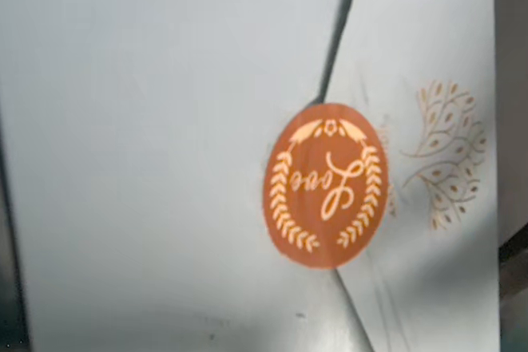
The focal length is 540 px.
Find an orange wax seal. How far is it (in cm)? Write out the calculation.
Location: (324, 178)
Edges: (303, 264), (349, 107)
Size in the image = √((349 - 303)² + (264 - 107)²) = 164 px
Actual size ≈ 2.9 cm
Depth = focal length · actual size / size in the image = 540 · 2.9 / 164 = 9.5 cm
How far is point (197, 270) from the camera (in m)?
0.08
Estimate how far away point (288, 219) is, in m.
0.09
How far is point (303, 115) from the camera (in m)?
0.09
